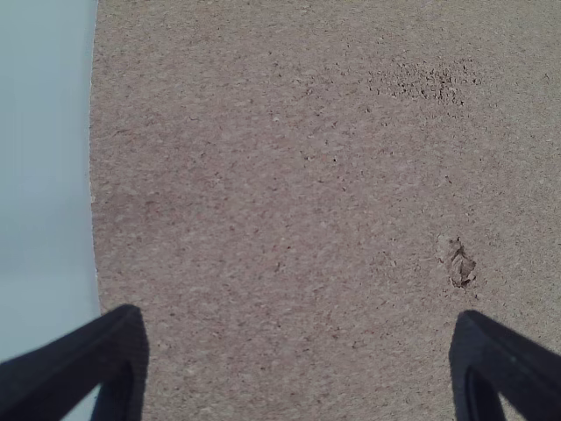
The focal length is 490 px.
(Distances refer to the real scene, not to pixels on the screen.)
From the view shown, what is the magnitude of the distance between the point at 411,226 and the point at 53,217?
122mm

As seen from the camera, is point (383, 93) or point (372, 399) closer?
point (372, 399)

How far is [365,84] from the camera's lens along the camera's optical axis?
0.555 feet

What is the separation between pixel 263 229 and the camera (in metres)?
0.152

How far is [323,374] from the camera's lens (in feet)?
0.474

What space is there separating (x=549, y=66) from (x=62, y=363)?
21.9 centimetres

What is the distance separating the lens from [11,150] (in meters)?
0.147

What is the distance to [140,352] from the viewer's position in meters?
0.092

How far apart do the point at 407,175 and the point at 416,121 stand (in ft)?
0.072

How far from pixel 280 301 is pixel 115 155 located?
7.3cm

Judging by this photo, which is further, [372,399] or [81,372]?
[372,399]

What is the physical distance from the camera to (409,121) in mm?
168

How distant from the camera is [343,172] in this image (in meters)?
0.160

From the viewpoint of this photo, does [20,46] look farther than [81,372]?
Yes

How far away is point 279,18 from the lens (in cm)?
17.2

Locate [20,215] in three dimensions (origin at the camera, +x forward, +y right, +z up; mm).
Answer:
(143, -99, 1)

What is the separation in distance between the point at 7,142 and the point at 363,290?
0.462 feet

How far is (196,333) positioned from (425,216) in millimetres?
85

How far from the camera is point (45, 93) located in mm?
154

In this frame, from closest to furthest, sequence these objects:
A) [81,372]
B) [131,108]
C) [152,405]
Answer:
[81,372] < [152,405] < [131,108]

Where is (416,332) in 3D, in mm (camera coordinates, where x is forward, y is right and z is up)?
(151, 37, -37)

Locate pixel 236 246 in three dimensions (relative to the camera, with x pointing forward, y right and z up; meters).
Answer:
(0.150, -0.021, -0.008)

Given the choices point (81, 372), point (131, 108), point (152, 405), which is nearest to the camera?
point (81, 372)
